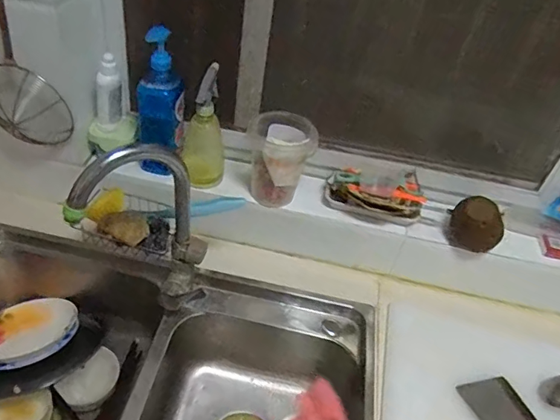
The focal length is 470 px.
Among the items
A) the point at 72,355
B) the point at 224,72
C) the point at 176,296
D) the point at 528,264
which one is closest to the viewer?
the point at 176,296

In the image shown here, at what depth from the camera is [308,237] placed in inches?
38.37

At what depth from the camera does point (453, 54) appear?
1097 mm

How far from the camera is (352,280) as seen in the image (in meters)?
0.926

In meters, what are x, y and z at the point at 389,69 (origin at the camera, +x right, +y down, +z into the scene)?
(0.239, -0.312, 1.122)

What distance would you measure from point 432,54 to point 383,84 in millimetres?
116

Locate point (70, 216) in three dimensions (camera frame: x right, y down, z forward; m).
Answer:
(-0.270, 0.008, 0.582)

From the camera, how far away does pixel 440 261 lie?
935 millimetres

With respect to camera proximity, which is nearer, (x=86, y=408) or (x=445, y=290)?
(x=86, y=408)

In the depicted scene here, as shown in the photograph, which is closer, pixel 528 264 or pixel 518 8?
pixel 528 264

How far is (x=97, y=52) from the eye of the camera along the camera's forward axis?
88.0 cm

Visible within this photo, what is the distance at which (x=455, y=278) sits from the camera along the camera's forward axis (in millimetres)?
960

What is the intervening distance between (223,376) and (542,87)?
91.8cm

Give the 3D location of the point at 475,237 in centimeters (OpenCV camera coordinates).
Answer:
(34.5, 5.3, 88.3)

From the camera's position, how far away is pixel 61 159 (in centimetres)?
92.7

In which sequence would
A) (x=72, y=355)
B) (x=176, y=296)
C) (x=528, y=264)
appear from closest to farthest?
(x=176, y=296)
(x=72, y=355)
(x=528, y=264)

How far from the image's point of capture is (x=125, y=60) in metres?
0.925

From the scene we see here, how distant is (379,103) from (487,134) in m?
0.259

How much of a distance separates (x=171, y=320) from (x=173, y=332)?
0.89 inches

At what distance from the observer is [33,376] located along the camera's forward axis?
820 millimetres

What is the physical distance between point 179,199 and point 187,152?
0.763ft

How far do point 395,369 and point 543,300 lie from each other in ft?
1.164

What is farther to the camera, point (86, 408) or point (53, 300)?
point (53, 300)
